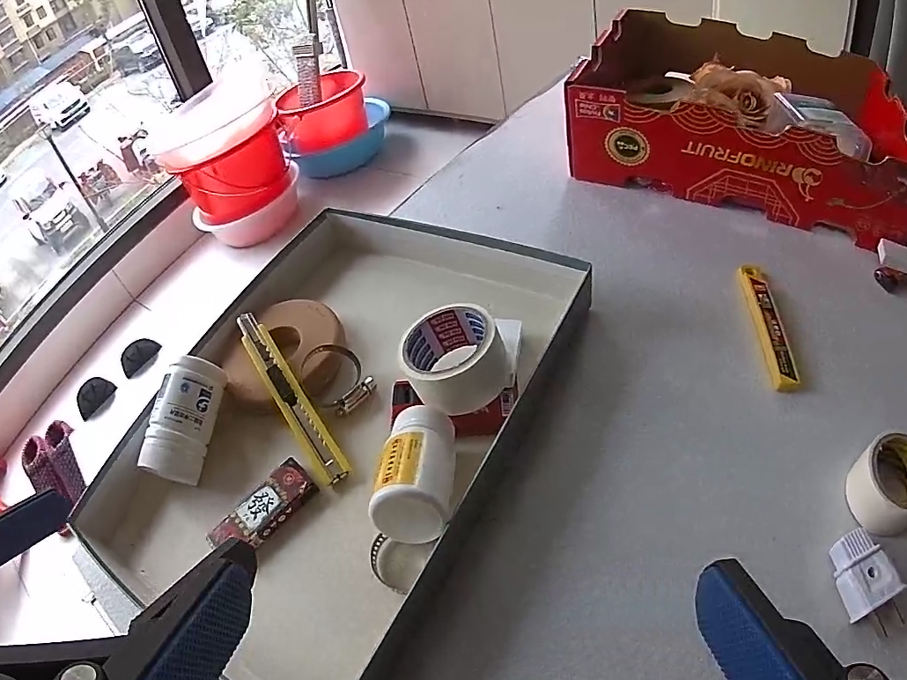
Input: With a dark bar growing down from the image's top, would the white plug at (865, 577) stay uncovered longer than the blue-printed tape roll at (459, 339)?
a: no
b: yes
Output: b: yes
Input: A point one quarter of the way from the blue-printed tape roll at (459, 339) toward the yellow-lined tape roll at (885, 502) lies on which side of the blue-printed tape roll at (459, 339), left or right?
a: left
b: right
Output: b: right
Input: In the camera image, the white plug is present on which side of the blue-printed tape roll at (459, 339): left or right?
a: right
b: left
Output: a: right
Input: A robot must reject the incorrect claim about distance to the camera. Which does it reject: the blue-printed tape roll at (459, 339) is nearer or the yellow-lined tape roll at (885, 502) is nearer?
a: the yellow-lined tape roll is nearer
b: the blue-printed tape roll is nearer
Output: b: the blue-printed tape roll is nearer
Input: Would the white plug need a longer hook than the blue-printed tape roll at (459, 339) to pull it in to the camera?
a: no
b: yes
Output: a: no
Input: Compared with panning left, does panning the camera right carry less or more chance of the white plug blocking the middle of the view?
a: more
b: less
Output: a: more
